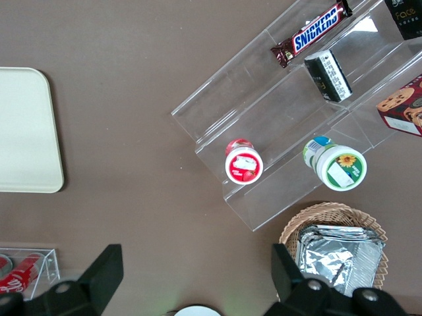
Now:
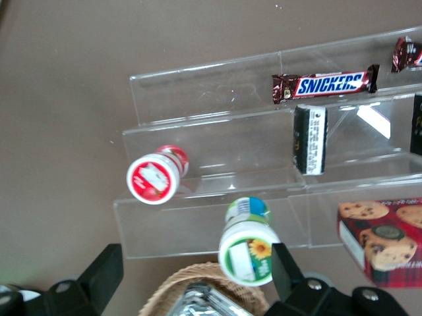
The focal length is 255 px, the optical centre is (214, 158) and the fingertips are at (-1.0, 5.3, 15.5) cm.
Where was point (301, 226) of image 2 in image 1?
[356, 139]
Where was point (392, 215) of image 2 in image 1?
[418, 89]
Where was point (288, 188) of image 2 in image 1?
[329, 121]
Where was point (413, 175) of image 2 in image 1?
[417, 54]
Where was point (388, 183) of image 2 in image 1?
[401, 71]
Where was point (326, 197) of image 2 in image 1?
[362, 108]
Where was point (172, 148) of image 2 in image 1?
[236, 141]
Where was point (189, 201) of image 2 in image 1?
[274, 166]
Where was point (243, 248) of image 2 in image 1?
[336, 166]
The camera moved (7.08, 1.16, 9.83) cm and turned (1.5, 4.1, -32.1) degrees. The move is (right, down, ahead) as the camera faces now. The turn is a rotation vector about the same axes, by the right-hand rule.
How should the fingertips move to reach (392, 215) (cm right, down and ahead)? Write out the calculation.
Match in image 1: (418, 89)
Lens distortion: small
Corrected for the turn = (418, 89) rotated by (-1.5, -4.1, 32.1) degrees = (393, 207)
Disparity in y = 207 - 215 = -8 px, too small to triangulate
Estimated depth ≈ 24.0 cm
Right of the camera ≈ 17.0 cm
Down from the camera ≈ 5.5 cm
From the fingertips = (right, down, depth) - fingertips = (17.0, 5.5, 24.0) - (-1.0, 5.3, 15.5) = (18.0, 0.2, 8.5) cm
Would the fingertips close on that exact spot? no
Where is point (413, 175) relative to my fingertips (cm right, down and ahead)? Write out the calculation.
Match in image 1: (417, 54)
Lens distortion: small
Corrected for the turn = (417, 54) rotated by (-1.5, -4.1, 32.1) degrees = (409, 178)
Disparity in x = 409 - 413 = -4 px, too small to triangulate
Estimated depth ≈ 26.5 cm
Right of the camera ≈ 21.0 cm
Down from the camera ≈ 1.8 cm
From the fingertips = (right, down, depth) - fingertips = (21.0, 1.8, 26.5) - (-1.0, 5.3, 15.5) = (22.0, -3.5, 11.0) cm
Would the fingertips close on that exact spot? no
